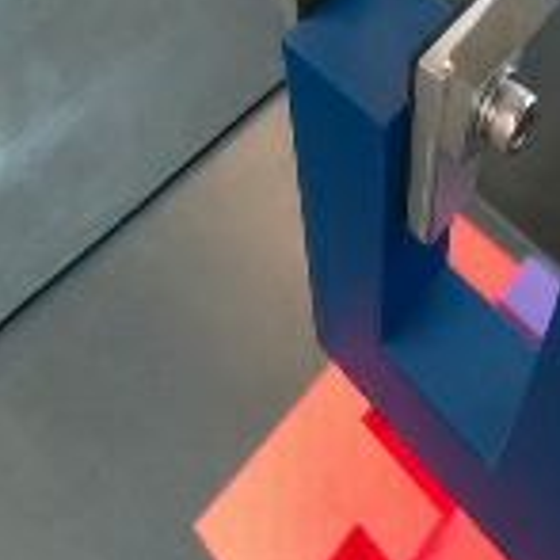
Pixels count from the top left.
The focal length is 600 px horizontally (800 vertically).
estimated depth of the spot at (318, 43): 0.134 meters
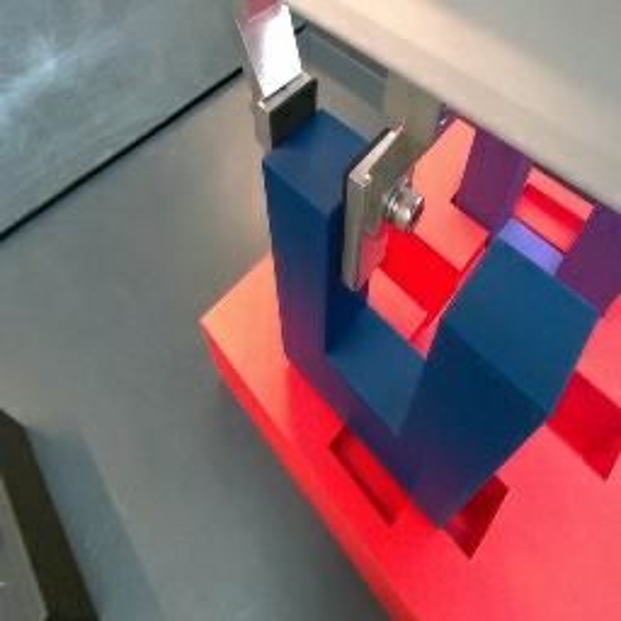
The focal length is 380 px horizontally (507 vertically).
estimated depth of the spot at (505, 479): 0.181 meters
